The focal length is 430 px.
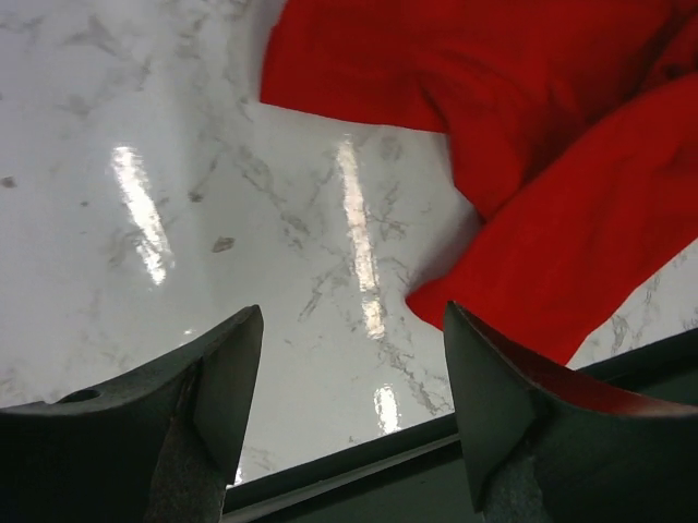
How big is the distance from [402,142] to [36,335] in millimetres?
191

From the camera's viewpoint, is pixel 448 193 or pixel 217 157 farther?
pixel 448 193

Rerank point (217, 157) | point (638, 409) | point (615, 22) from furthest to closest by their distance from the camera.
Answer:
point (615, 22), point (217, 157), point (638, 409)

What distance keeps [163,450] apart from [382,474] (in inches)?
9.03

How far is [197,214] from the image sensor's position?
0.193m

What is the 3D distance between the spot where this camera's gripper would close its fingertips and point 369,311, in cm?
8.4

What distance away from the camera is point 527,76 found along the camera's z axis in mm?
203

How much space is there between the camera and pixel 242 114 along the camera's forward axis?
18.7 cm

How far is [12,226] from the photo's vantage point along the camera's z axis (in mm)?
174

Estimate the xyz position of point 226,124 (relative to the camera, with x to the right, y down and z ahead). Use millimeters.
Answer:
(-56, -61, 186)

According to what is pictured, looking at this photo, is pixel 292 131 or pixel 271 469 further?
pixel 271 469

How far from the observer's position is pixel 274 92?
0.605ft

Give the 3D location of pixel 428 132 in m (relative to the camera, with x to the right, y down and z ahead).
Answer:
(0.037, -0.066, 0.213)

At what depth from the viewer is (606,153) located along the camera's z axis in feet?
0.672

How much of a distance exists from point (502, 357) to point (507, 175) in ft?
0.427

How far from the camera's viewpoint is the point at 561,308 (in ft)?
0.800

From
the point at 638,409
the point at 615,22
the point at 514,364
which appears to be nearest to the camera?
the point at 638,409

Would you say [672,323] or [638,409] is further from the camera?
[672,323]

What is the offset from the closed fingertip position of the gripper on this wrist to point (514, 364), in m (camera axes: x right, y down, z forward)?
(0.036, 0.003, -0.058)

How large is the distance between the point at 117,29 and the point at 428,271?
0.179m

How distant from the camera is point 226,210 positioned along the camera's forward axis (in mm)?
196

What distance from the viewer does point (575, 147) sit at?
0.662ft

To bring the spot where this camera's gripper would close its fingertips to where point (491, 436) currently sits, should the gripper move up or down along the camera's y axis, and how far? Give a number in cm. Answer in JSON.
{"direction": "down", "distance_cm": 2.1}

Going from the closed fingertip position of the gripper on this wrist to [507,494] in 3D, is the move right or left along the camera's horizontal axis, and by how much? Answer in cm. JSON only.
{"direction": "right", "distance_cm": 3.3}

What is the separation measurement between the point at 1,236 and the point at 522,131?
235 millimetres

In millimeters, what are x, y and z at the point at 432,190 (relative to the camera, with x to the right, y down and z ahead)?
(40, -38, 223)

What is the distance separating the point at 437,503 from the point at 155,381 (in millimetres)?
265
